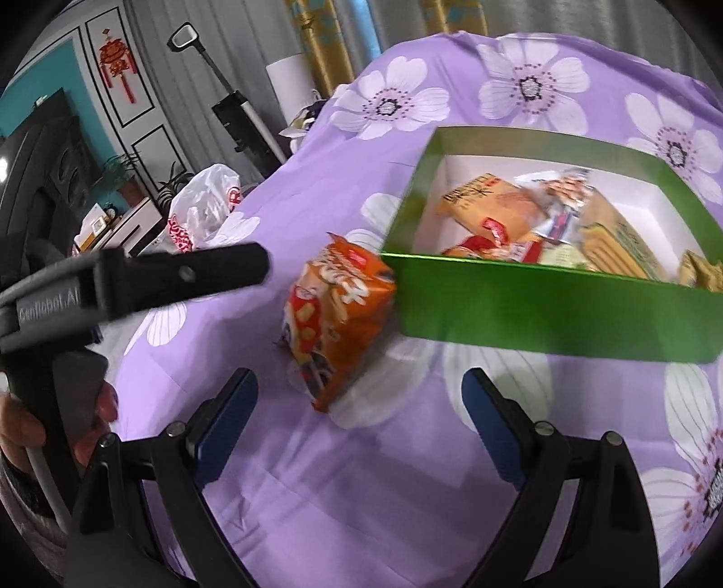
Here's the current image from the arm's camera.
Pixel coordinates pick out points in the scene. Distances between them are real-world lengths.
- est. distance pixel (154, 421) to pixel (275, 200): 11.9 inches
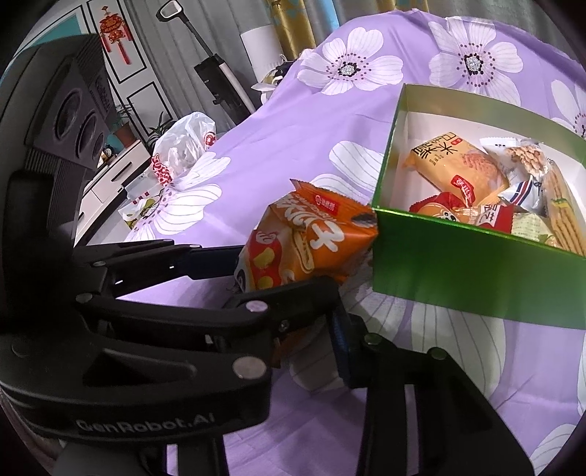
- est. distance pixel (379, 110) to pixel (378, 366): 12.5 inches
